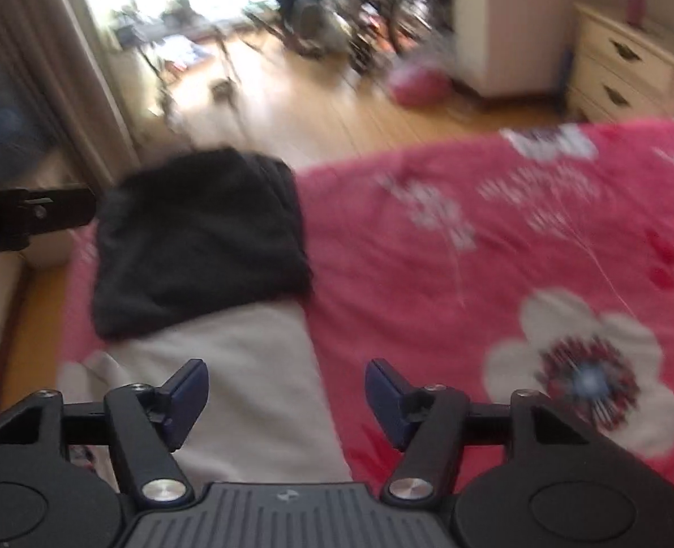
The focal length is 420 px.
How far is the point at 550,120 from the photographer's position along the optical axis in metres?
1.538

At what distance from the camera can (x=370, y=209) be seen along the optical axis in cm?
58.6

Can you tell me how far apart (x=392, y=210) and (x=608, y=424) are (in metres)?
0.393

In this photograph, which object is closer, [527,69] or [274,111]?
[527,69]

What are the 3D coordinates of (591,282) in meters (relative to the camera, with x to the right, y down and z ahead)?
(0.335, 0.011, 0.482)

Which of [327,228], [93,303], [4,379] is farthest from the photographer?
[4,379]

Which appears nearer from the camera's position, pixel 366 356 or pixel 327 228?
pixel 366 356

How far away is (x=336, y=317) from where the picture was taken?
1.592 feet

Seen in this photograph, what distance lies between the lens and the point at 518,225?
0.546 metres

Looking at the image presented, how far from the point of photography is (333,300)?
50.0 cm

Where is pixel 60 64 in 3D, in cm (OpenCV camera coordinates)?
(-88.3, -69.3, 103.9)

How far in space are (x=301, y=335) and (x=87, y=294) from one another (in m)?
0.333

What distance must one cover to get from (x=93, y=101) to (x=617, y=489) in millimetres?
1573

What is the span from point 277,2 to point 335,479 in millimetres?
2330

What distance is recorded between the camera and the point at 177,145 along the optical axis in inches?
65.01

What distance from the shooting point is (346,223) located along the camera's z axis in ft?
1.883

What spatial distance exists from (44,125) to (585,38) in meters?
1.954

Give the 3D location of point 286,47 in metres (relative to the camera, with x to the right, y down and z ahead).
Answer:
(-0.275, -1.352, 2.263)

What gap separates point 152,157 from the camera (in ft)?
5.240

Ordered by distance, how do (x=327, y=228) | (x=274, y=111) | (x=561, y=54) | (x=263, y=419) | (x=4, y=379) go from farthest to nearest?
(x=274, y=111), (x=561, y=54), (x=4, y=379), (x=327, y=228), (x=263, y=419)

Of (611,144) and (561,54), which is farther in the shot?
(561,54)

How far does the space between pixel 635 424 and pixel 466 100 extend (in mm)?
1546

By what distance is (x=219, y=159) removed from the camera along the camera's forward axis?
52.5 cm
